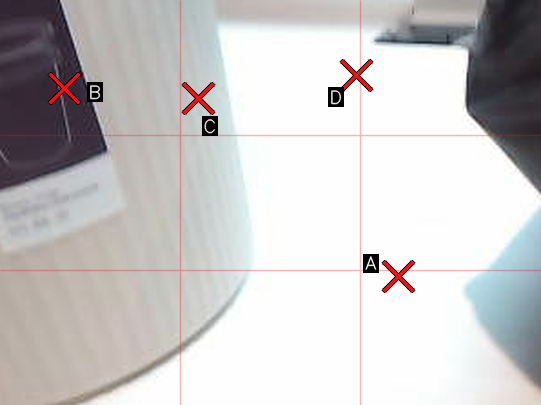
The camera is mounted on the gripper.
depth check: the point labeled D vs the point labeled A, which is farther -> The point labeled D is farther.
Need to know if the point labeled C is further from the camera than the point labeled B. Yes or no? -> yes
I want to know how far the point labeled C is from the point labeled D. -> 11.7 inches or so.
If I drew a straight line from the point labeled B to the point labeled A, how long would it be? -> I'd say 6.5 inches.
